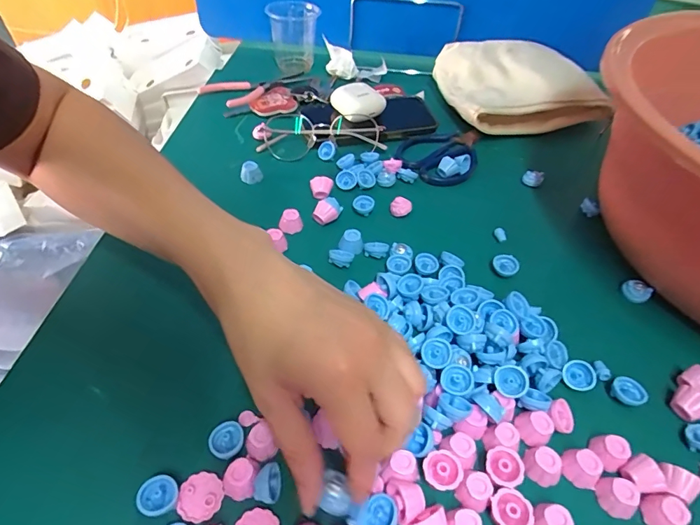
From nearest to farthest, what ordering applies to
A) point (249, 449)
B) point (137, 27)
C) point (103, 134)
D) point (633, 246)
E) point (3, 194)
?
point (249, 449), point (103, 134), point (633, 246), point (3, 194), point (137, 27)

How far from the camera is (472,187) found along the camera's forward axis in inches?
16.77

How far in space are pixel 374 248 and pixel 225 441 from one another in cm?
17.8

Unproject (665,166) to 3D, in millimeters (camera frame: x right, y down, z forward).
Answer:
(185, -56, 252)

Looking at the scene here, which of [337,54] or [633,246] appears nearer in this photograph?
[633,246]

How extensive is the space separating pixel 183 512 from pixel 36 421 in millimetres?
106

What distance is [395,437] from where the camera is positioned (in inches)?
7.75

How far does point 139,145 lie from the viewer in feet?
0.918

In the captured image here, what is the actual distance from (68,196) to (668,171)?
1.236 ft

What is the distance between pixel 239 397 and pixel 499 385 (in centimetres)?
16.0

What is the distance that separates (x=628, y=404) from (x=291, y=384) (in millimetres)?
221

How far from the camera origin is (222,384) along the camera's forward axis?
0.890ft

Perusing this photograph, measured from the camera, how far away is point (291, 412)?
7.91 inches

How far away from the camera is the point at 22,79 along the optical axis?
0.823 ft

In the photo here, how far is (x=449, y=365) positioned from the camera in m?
0.264

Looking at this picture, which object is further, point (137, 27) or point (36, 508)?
point (137, 27)

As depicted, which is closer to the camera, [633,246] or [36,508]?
[36,508]

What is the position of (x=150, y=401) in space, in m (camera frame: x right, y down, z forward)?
(-0.123, 0.085, 0.265)

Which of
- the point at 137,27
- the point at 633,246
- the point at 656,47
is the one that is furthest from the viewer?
the point at 137,27

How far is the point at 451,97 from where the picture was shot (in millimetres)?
507

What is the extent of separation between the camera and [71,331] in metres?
0.282

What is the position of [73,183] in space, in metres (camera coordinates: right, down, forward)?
(-0.179, -0.051, 0.278)

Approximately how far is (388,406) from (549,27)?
2.314ft
